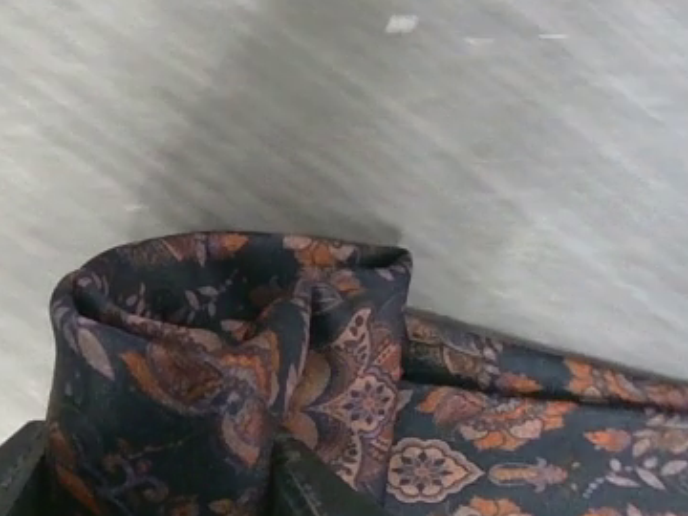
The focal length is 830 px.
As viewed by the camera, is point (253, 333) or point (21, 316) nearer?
point (253, 333)

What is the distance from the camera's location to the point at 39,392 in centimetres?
17.1

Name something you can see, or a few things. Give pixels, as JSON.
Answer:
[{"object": "rolled tie", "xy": [213, 333]}]

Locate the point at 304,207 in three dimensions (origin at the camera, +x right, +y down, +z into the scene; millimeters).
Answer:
(-8, -9, 159)

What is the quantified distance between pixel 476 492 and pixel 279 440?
57mm

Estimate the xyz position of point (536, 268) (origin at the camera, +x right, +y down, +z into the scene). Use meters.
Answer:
(0.034, 0.002, 0.163)

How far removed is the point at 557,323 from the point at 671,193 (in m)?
0.029

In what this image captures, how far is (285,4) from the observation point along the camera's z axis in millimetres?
149

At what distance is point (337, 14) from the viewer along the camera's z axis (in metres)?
0.150

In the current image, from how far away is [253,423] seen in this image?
0.109 metres

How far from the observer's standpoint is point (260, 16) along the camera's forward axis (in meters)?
0.149

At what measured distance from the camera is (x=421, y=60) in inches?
5.98

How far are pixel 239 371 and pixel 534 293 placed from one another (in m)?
0.076

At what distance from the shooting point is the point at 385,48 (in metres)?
0.151

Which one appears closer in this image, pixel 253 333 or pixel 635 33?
pixel 253 333

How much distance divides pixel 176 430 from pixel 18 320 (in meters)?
0.079

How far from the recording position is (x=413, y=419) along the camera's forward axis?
16.4 cm

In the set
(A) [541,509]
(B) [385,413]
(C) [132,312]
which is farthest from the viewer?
(A) [541,509]
